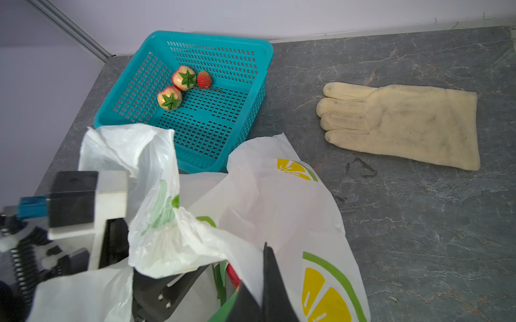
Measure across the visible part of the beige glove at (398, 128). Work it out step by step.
Physical span ≈ 13.0 cm
Edges: (395, 155), (404, 85)
Span in pixels = sqrt((404 - 395)^2 + (155 - 85)^2) = 71 px
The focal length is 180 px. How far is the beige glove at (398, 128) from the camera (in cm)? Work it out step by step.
Depth = focal length * physical span / span in pixels = 180 * 13.0 / 71 = 33.0 cm
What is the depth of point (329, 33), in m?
0.44
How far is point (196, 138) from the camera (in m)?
0.44
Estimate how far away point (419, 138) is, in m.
0.30
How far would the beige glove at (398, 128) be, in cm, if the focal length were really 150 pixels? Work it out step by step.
Depth = focal length * physical span / span in pixels = 150 * 13.0 / 71 = 27.5 cm
